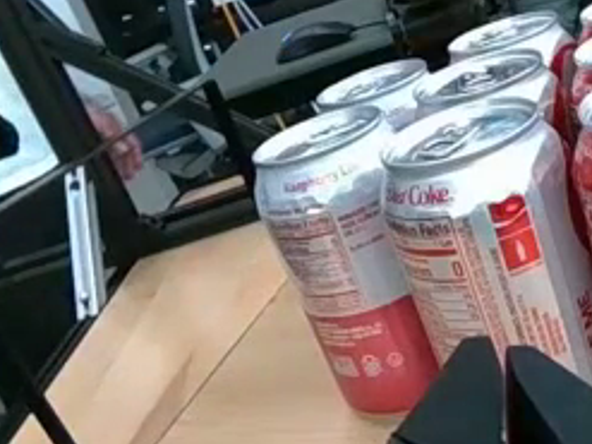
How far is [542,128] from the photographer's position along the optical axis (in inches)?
9.22

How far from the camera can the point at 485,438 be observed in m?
0.072

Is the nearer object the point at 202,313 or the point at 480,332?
the point at 480,332

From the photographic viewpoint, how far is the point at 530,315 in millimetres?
234

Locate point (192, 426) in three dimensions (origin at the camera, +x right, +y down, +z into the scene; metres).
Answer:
(-0.049, 0.101, 0.399)

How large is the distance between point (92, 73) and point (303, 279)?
510mm

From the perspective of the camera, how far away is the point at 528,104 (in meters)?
0.248

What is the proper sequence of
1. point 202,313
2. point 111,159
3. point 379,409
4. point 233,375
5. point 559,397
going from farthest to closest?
point 111,159 > point 202,313 > point 233,375 > point 379,409 > point 559,397

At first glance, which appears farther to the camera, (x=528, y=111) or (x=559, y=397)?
(x=528, y=111)

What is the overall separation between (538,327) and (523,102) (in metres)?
0.075

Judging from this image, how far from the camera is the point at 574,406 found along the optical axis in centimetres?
7.7

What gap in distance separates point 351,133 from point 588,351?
0.404 feet

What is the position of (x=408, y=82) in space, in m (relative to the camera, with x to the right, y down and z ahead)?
(0.051, -0.062, 0.344)

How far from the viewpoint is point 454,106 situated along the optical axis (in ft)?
0.896

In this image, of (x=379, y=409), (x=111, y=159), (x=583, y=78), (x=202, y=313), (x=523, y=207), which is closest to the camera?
(x=523, y=207)

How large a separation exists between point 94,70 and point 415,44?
29.6 centimetres

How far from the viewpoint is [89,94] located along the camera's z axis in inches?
32.08

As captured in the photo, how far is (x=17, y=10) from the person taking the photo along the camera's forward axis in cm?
74.4

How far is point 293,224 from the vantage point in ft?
0.975

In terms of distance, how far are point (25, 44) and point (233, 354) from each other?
1.413 feet

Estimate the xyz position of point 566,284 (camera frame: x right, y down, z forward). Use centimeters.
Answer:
(8.5, 2.0, 23.3)

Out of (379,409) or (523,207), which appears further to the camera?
(379,409)

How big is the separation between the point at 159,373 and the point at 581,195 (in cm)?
40.9
